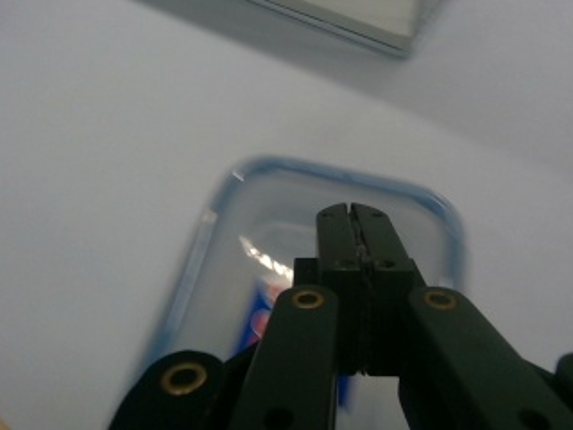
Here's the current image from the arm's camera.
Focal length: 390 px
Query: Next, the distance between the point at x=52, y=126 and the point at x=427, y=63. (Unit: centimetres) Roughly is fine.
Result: That's roughly 23 centimetres.
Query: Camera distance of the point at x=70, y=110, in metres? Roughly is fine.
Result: It's roughly 0.25 metres from the lens.
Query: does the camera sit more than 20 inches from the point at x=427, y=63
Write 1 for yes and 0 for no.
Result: 0
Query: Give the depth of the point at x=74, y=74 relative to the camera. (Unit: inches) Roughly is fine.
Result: Depth: 10 inches.
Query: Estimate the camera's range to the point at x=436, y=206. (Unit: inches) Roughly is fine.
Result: It's roughly 8 inches from the lens.
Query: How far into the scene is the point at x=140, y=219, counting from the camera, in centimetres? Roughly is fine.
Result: About 21 centimetres from the camera.
